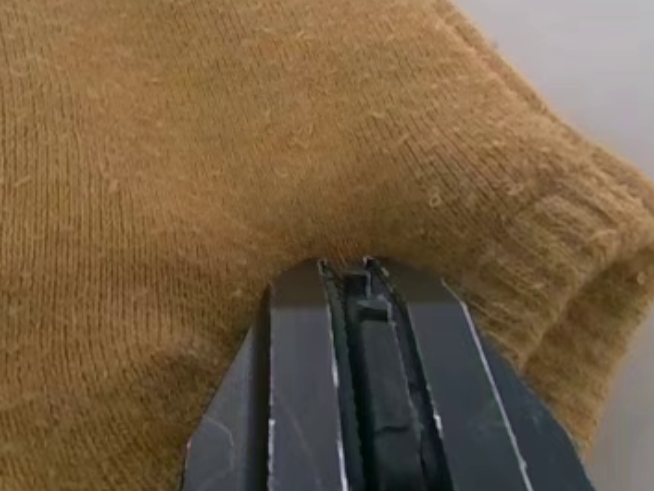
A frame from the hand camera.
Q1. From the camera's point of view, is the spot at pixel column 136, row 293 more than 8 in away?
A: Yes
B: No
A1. B

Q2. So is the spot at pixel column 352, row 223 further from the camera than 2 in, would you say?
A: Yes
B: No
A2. A

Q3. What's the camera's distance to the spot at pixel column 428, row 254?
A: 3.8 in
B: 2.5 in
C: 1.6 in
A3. A

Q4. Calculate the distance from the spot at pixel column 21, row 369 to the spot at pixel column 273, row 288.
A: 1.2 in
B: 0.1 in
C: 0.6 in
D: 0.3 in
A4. A

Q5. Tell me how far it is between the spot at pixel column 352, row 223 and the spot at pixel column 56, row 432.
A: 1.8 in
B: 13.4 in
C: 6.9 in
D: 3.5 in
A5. A

